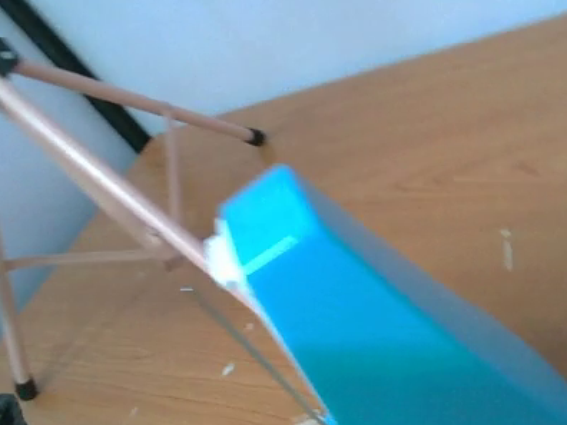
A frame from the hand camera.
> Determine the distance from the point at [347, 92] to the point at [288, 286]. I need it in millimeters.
About 515 mm
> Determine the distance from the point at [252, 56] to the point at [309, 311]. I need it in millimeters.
About 601 mm
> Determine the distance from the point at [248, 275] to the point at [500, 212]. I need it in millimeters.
About 282 mm
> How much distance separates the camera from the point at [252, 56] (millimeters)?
About 705 mm
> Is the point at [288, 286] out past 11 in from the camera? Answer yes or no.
No
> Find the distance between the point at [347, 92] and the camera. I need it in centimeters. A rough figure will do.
About 63 cm
